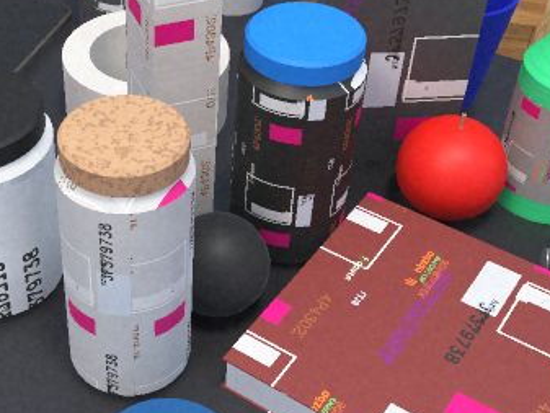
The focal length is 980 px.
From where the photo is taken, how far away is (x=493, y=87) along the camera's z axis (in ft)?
2.402

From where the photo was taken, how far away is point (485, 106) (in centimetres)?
71.3

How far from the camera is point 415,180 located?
0.589 metres

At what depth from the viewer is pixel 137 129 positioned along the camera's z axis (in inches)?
16.58

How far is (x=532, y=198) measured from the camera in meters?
0.614

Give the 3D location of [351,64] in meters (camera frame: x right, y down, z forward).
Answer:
(0.038, -0.071, 0.495)

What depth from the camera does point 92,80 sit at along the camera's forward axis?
0.621 meters

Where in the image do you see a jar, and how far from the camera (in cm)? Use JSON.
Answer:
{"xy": [296, 124], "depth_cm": 50.5}

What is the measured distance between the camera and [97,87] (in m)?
0.616

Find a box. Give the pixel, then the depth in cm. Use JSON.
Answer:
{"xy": [410, 12], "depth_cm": 57.4}

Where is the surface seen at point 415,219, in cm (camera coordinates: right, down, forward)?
(8.1, 0.7, 58.2)

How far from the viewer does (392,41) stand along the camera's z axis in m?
0.586
